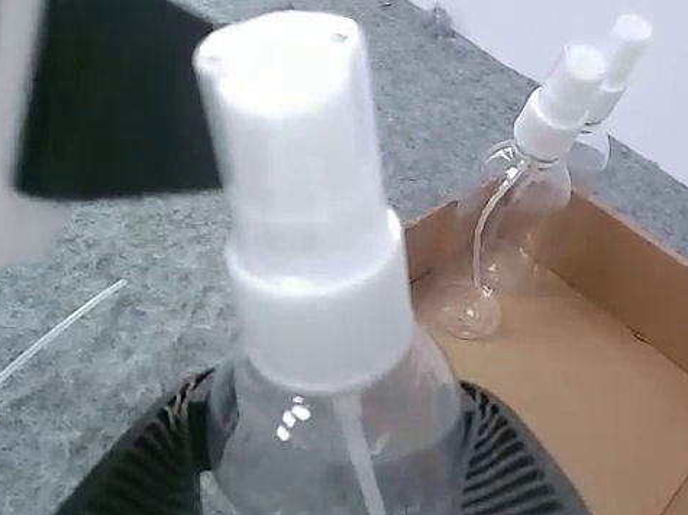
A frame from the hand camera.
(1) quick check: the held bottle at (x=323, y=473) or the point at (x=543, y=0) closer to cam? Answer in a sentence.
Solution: In the depth comparison of the held bottle at (x=323, y=473) and the point at (x=543, y=0), the closer one is the held bottle at (x=323, y=473).
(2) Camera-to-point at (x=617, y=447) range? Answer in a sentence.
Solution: The point at (x=617, y=447) has a depth from the camera of 29.8 cm.
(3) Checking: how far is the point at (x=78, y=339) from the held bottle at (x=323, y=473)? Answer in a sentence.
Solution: Between the point at (x=78, y=339) and the held bottle at (x=323, y=473), the distance is 20.3 cm.
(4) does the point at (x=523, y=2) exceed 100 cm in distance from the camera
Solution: no
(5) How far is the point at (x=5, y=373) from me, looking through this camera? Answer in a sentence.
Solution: The estimated depth of the point at (x=5, y=373) from the camera is 25.9 cm.
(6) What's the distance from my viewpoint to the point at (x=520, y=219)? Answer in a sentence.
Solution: The estimated depth of the point at (x=520, y=219) from the camera is 31.9 cm.
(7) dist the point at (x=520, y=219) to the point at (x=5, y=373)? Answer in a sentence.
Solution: Between the point at (x=520, y=219) and the point at (x=5, y=373), the distance is 23.5 cm.
